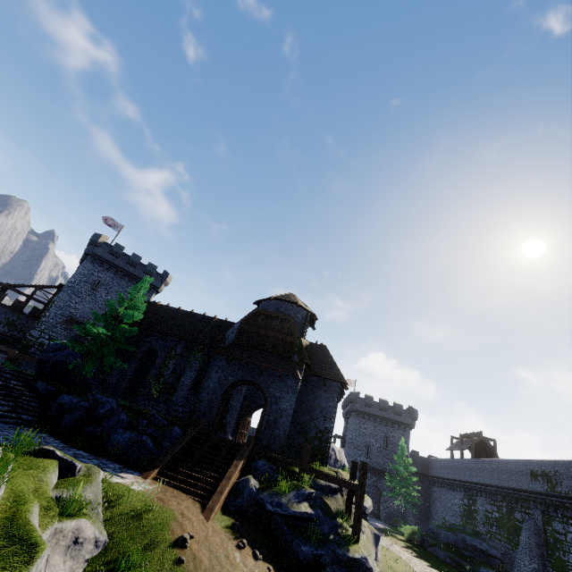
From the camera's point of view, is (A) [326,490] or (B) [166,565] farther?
(A) [326,490]

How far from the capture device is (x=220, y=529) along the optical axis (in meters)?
10.0

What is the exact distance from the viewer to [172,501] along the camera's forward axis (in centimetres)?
1010

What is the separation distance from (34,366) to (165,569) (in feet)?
117

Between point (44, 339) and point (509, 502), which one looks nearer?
point (509, 502)

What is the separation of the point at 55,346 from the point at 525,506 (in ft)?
142

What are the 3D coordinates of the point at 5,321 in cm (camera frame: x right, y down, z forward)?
(-3279, 413, 3347)

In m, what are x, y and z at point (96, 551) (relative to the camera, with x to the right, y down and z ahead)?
(-4.56, 6.38, 6.87)

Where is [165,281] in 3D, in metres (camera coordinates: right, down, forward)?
(-18.48, -0.62, 43.97)

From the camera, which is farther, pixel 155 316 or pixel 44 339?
pixel 44 339

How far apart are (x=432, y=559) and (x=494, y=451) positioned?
727 inches

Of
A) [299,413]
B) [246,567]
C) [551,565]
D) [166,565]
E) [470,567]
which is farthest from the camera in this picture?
[470,567]

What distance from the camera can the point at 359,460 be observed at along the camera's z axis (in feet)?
153

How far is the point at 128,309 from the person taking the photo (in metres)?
21.8

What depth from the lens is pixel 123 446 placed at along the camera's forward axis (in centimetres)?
1320

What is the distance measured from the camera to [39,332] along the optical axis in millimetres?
33781

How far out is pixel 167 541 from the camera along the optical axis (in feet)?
27.3

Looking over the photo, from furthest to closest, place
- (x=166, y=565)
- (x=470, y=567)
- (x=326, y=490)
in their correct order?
(x=470, y=567)
(x=326, y=490)
(x=166, y=565)

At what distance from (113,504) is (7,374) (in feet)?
37.6

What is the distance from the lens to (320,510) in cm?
1290

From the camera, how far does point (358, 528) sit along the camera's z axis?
1325cm

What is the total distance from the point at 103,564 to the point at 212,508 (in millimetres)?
4164

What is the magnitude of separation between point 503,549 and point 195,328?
37329 mm
